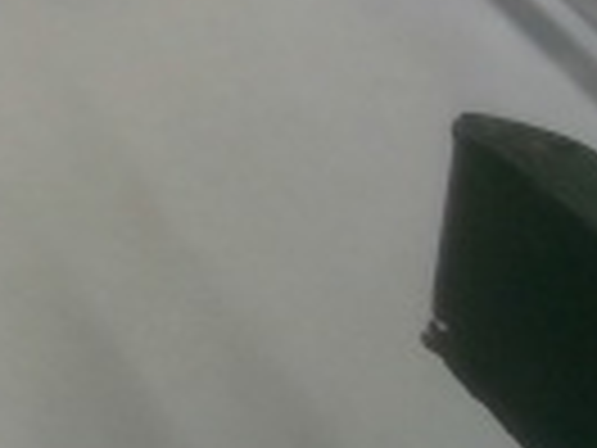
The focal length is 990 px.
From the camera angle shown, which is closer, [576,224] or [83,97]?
[576,224]

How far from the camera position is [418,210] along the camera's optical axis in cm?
19.8

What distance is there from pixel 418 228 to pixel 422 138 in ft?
0.064

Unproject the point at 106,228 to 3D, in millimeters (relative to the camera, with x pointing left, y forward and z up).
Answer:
(36, 183, -1)

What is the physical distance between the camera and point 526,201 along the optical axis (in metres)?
0.092

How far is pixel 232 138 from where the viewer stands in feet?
0.642

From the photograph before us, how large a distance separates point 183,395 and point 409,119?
0.072 meters

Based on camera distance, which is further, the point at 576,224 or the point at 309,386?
the point at 309,386

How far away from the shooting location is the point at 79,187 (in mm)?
185

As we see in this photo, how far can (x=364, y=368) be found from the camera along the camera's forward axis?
18.4 centimetres

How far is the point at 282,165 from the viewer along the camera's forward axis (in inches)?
7.70

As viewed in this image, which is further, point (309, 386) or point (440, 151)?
point (440, 151)

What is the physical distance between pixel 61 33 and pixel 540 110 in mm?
98

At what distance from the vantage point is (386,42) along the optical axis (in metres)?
0.211

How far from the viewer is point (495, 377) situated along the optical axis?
100mm

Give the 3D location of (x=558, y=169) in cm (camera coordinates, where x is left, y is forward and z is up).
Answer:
(-2.2, 9.4, 0.5)

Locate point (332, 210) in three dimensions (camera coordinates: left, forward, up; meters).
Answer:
(-0.006, 0.194, 0.003)

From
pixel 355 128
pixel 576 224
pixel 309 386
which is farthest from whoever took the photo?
pixel 355 128

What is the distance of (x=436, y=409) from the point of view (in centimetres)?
18.3

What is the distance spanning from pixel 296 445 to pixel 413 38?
0.289 ft

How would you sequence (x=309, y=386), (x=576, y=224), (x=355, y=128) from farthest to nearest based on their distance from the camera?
(x=355, y=128) > (x=309, y=386) > (x=576, y=224)

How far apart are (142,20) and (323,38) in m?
0.038
